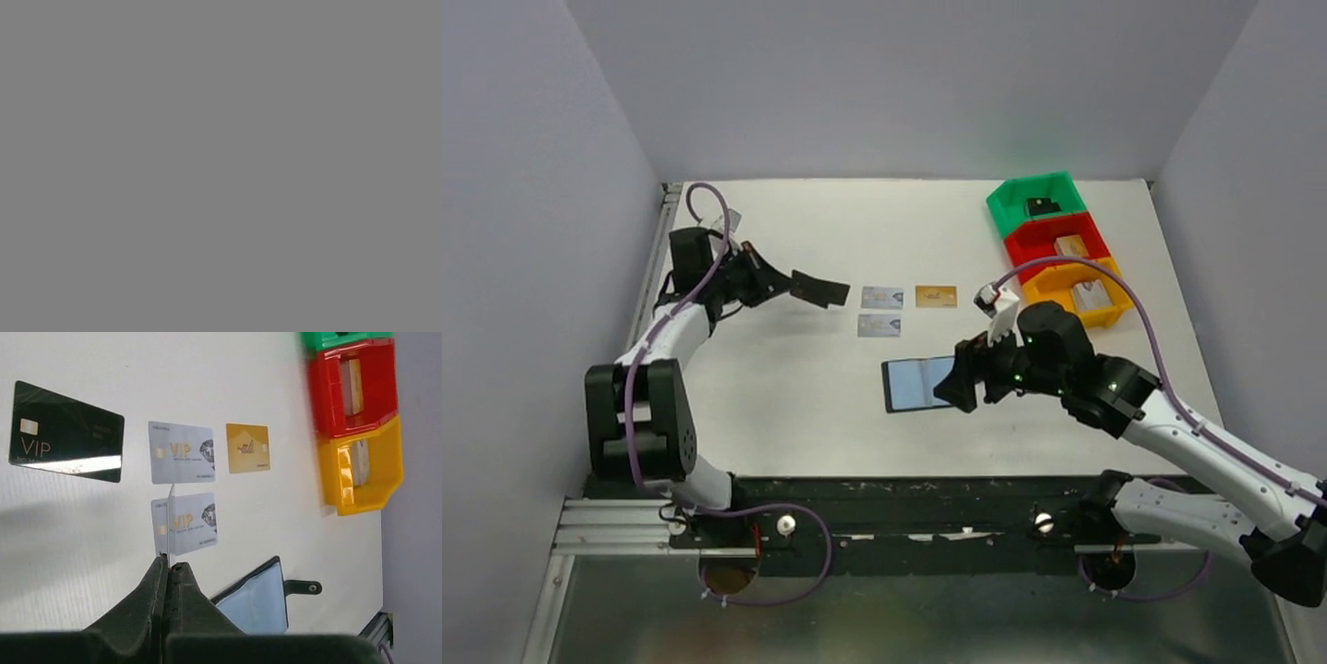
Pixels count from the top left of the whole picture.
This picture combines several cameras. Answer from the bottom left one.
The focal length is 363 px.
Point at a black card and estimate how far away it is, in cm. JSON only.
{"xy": [66, 445], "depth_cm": 25.2}
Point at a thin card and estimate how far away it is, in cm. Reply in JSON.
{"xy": [172, 521], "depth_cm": 32.9}
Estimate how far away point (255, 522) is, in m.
0.432
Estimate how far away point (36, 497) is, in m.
0.238
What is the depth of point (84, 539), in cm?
26.4
